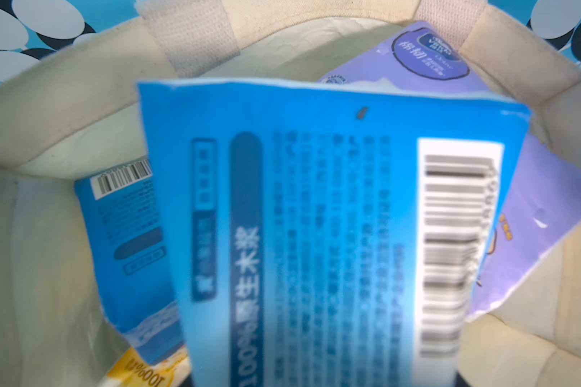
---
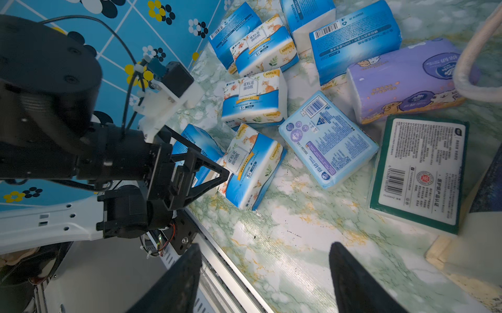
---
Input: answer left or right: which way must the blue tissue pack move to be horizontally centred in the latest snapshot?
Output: Left
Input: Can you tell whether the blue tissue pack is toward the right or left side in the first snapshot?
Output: Left
